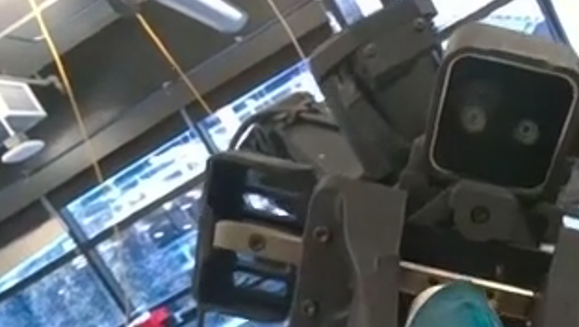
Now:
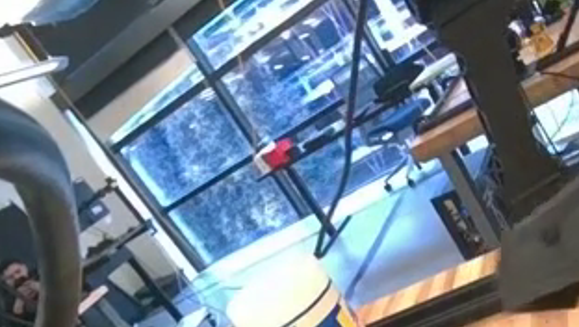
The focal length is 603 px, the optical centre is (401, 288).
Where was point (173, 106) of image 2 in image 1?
[41, 273]
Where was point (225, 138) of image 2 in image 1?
[97, 304]
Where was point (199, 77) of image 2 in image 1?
[71, 244]
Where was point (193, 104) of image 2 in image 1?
[64, 271]
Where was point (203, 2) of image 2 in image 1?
[80, 175]
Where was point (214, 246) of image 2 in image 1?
out of view
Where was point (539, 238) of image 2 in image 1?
moved
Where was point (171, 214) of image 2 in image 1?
out of view
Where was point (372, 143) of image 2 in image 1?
hidden
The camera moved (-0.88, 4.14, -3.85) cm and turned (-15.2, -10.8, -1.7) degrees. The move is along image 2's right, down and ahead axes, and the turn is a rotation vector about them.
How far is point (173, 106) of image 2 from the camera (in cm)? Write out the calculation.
Match in image 1: (41, 273)
Lens distortion: small
Corrected for the turn = (41, 273) rotated by (15.2, 10.8, 1.7) degrees = (173, 108)
Disparity in y = 108 - 106 = 2 px, too small to triangulate
Depth ~ 518.5 cm
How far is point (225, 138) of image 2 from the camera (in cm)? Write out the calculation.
Match in image 1: (97, 304)
Lens distortion: small
Corrected for the turn = (97, 304) rotated by (15.2, 10.8, 1.7) degrees = (225, 138)
Disparity in x = 225 - 225 = 0 px, too small to triangulate
Depth ~ 521.7 cm
